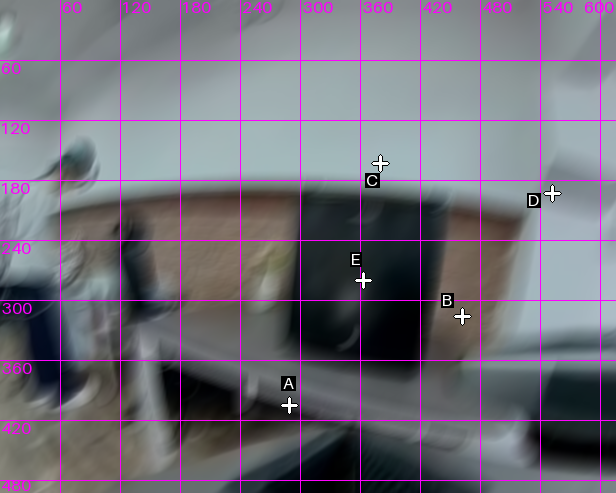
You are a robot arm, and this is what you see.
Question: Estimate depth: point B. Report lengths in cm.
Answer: It's 114.6 centimetres away.

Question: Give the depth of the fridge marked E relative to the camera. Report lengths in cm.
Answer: I'd estimate 64.5 centimetres.

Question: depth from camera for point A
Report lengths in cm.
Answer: I'd estimate 141.0 centimetres.

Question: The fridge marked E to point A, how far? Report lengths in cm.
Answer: They're about 124.2 centimetres apart.

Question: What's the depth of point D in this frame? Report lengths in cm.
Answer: Roughly 83.0 centimetres.

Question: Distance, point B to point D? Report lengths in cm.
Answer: Around 77.8 centimetres.

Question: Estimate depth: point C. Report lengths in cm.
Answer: The depth is 124.9 centimetres.

